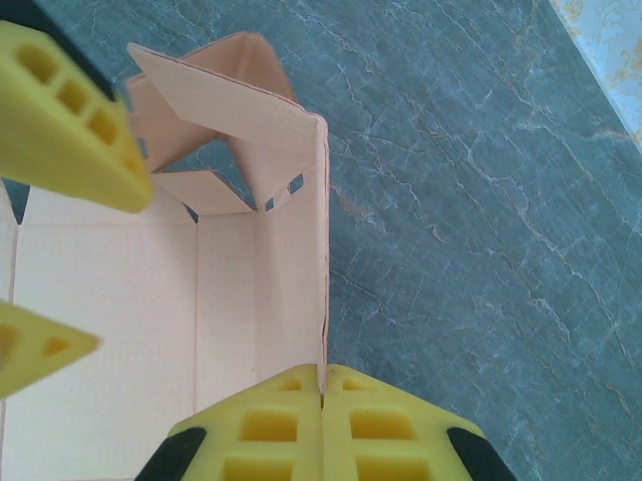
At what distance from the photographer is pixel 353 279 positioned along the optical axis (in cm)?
26.2

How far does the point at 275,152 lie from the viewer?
119mm

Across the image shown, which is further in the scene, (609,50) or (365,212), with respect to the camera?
(609,50)

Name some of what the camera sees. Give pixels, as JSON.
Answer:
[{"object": "paper box", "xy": [291, 261]}]

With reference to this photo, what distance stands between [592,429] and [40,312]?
0.360 meters

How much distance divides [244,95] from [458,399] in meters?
0.245

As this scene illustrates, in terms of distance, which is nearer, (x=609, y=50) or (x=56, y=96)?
(x=56, y=96)

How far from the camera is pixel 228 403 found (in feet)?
0.239

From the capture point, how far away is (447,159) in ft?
0.953

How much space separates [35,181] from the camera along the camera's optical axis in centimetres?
13.3

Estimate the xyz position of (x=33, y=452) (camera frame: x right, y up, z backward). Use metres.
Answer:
(-0.151, -0.112, -0.202)

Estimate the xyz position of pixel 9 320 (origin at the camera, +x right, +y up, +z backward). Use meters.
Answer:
(-0.072, -0.019, -0.088)

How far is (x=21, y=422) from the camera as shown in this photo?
0.202 meters

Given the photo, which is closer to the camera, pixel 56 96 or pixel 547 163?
pixel 56 96

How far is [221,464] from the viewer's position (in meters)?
0.058

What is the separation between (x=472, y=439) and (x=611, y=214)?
325 millimetres

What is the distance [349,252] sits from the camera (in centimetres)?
26.4

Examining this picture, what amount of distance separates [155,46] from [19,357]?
240mm
